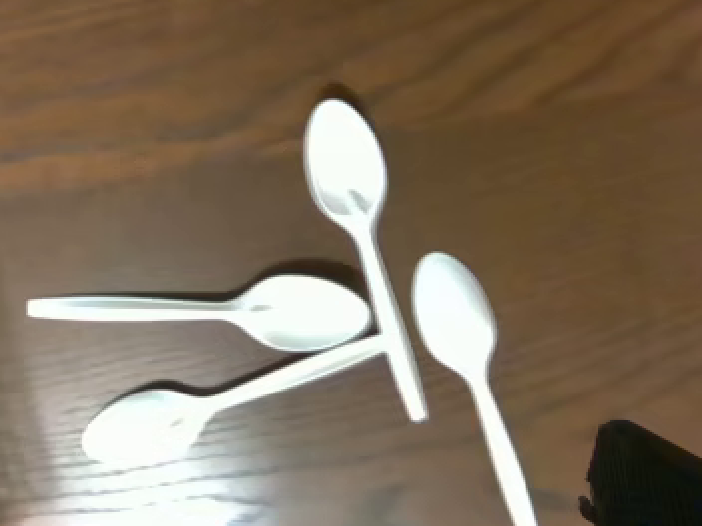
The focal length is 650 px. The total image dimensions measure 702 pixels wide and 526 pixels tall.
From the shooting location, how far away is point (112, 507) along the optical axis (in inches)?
12.92

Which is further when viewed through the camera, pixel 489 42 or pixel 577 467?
pixel 577 467

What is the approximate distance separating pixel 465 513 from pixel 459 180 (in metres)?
0.176

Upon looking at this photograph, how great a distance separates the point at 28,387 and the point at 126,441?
0.186 ft

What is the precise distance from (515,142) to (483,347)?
0.106 metres

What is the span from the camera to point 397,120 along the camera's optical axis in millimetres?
324

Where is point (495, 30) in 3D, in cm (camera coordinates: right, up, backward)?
(7.0, 11.5, -32.5)

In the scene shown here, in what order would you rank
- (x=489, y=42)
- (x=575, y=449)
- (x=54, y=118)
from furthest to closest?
1. (x=575, y=449)
2. (x=489, y=42)
3. (x=54, y=118)

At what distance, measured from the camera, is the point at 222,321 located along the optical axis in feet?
1.065

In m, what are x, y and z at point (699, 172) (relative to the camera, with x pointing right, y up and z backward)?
(0.176, 0.047, -0.351)

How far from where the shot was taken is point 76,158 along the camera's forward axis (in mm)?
303

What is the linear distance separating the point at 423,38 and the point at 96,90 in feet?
0.533

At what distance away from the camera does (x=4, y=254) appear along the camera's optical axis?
303mm

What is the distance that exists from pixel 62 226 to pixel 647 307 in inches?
11.89

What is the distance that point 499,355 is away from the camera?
1.142 feet

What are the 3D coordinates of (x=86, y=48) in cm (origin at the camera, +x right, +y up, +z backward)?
(-12.8, 10.4, -29.7)

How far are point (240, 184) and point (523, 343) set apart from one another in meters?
0.167

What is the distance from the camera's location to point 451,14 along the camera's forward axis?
12.64 inches

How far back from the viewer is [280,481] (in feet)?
1.114

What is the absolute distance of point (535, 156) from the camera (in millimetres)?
337

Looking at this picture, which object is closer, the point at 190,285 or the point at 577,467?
the point at 190,285

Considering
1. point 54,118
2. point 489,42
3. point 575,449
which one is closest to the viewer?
point 54,118
